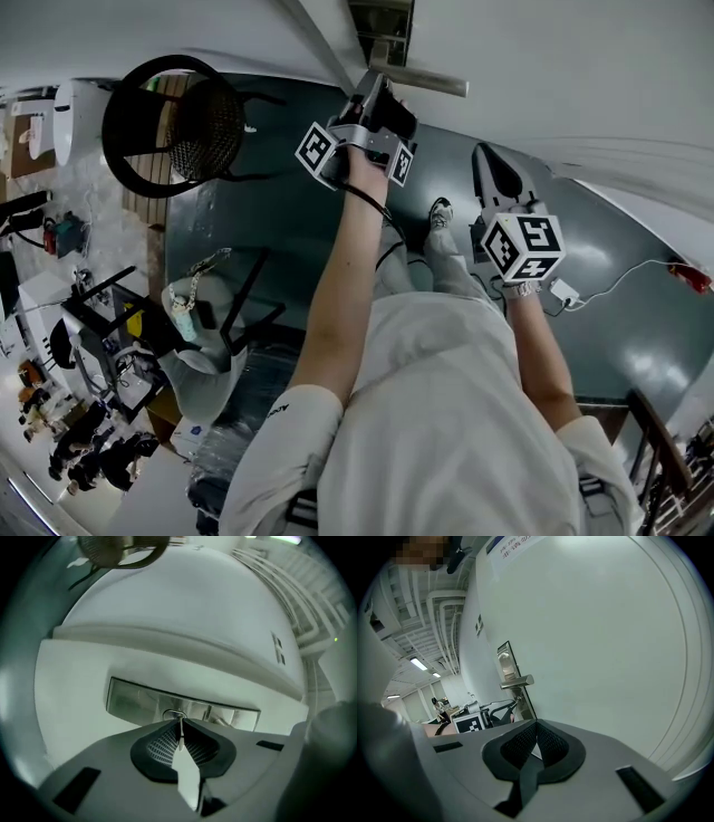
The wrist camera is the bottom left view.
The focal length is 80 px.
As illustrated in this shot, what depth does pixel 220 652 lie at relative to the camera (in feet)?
0.726

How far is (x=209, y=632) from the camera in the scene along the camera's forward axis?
244mm

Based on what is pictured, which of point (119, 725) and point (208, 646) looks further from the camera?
point (208, 646)

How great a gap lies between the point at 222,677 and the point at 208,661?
2.27 inches

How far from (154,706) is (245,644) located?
369 mm

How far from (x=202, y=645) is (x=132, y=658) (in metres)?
0.176

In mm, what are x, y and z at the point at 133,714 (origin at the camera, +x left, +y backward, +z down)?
(89, -142, 68)

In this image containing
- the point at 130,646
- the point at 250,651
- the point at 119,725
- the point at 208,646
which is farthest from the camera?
the point at 250,651

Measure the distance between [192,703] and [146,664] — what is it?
11.3cm

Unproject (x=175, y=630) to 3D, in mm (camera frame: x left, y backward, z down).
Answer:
(10, -219, -134)

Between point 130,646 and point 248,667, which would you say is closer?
point 130,646

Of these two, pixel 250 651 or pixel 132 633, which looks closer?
pixel 132 633

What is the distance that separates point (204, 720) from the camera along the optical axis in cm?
15.0

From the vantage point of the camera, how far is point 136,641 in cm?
18.7

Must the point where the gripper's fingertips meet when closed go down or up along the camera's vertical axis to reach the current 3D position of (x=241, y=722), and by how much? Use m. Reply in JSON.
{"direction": "down", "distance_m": 0.048}

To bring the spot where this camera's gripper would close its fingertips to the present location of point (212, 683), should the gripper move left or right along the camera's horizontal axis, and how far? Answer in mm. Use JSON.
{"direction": "right", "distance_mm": 57}

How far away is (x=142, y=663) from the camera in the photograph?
15.3 cm

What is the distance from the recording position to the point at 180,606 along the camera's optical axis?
0.252 meters

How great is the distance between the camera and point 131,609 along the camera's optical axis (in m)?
0.225

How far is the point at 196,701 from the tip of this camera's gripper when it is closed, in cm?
4.9

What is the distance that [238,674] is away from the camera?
210mm

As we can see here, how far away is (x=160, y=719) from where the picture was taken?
0.146 m

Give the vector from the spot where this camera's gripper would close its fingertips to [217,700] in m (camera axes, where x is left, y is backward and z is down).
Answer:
(-0.067, -0.049, -0.008)

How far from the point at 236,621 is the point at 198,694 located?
0.359m

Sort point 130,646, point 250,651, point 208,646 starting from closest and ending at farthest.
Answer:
point 130,646 → point 208,646 → point 250,651

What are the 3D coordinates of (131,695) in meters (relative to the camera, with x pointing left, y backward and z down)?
(0.091, -0.144, 0.032)

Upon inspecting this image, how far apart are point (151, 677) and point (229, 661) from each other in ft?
0.699
